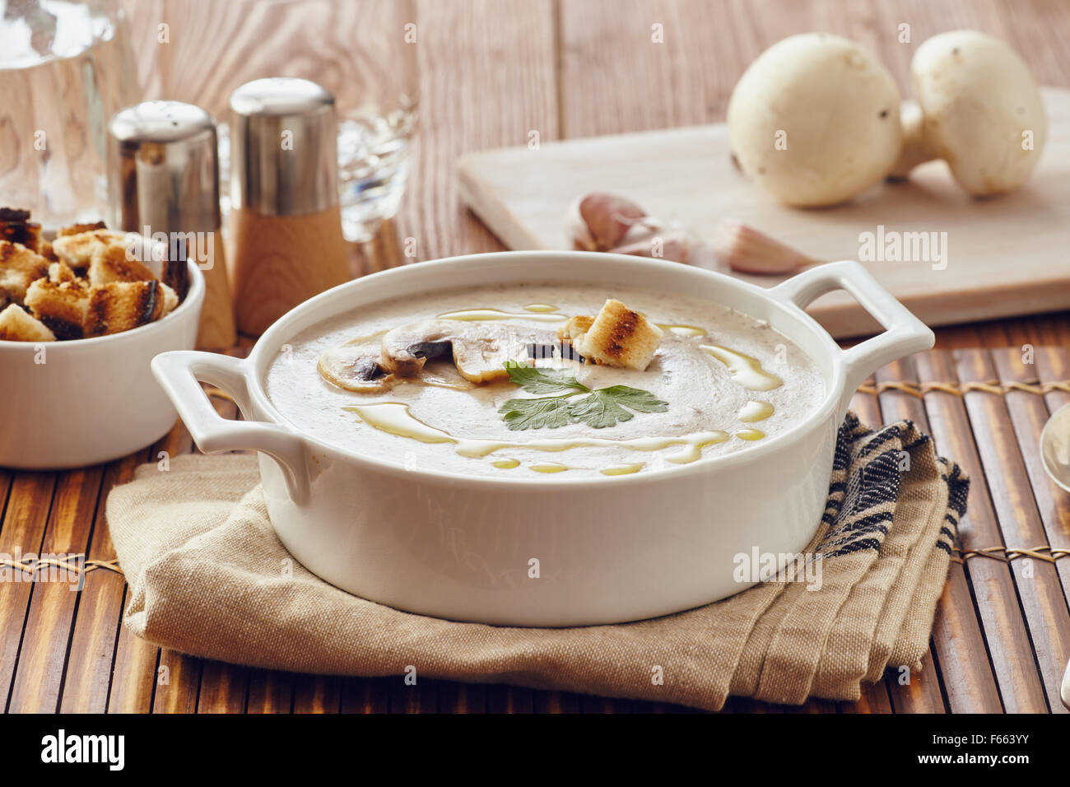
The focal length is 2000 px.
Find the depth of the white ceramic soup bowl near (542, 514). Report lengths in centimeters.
Approx. 52 cm
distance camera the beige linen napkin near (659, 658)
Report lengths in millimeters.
Approx. 531 mm
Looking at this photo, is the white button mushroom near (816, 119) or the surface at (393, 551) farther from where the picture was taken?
The white button mushroom near (816, 119)
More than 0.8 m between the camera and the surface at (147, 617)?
No
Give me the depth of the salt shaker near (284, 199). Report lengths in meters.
Approx. 0.74 m
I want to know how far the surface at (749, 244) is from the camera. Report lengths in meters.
Approx. 0.79 m
